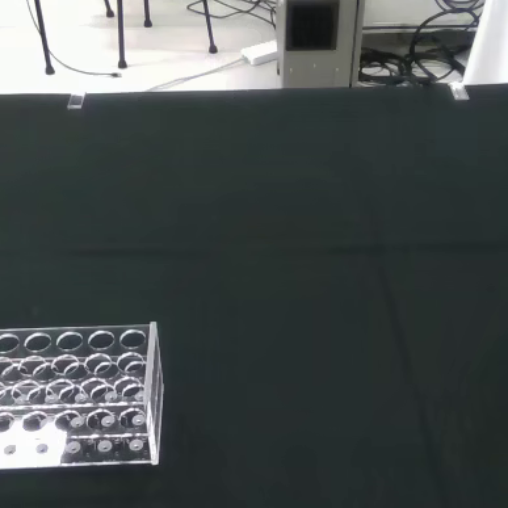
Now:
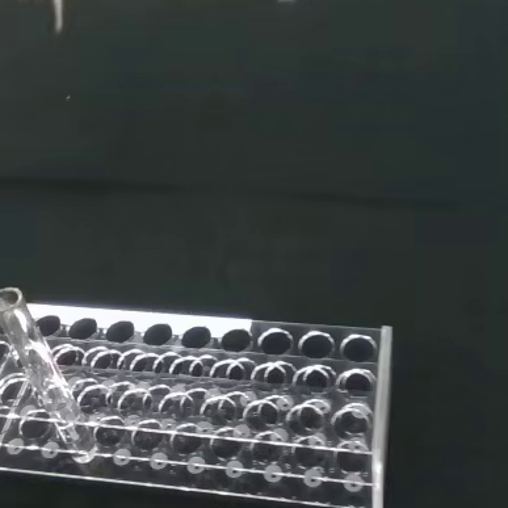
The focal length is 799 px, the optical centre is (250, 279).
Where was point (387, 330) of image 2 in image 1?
[154, 324]
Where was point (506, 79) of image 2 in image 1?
[245, 164]
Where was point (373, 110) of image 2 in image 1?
[146, 189]
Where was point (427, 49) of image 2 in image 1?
[186, 144]
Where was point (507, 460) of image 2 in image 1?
[250, 417]
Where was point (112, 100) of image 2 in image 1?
out of view
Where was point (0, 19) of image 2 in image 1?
out of view
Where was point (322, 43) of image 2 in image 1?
[103, 142]
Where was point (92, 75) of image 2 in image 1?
out of view
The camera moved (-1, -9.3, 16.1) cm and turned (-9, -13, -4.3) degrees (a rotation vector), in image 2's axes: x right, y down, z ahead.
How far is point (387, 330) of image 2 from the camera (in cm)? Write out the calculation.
Same point in image 1: (154, 324)
Lens distortion: small
Without the rotation = (154, 324) rotated by (9, 13, 4.3) degrees = (338, 197)
Parallax in y = 197 - 330 = -133 px
Pixels from centre = 197 - 279 = -82 px
Depth = (focal length × move down - pixels from centre × move ahead) / parallax = (799 × (-9.3) - (-82) × 16.1) / (-133) = (-7430.7 - (-1320.2)) / (-133) = -6110.5 / (-133) = 45.9 cm
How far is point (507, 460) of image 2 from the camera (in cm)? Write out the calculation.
Same point in image 1: (250, 417)
Lens distortion: small
Without the rotation = (250, 417) rotated by (9, 13, 4.3) degrees = (427, 298)
Parallax in y = 298 - 460 = -162 px
Pixels from centre = 298 - 279 = 19 px
Depth = (focal length × move down - pixels from centre × move ahead) / parallax = (799 × (-9.3) - 19 × 16.1) / (-162) = (-7430.7 - 305.9) / (-162) = -7736.6 / (-162) = 47.8 cm
